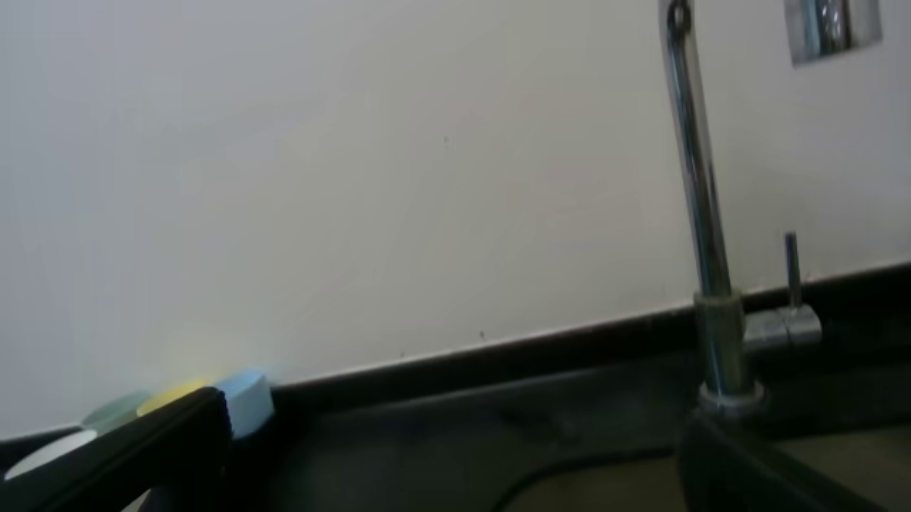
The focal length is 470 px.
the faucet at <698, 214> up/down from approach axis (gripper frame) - Down by 6.7 centimetres.
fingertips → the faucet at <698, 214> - 34.6 centimetres.
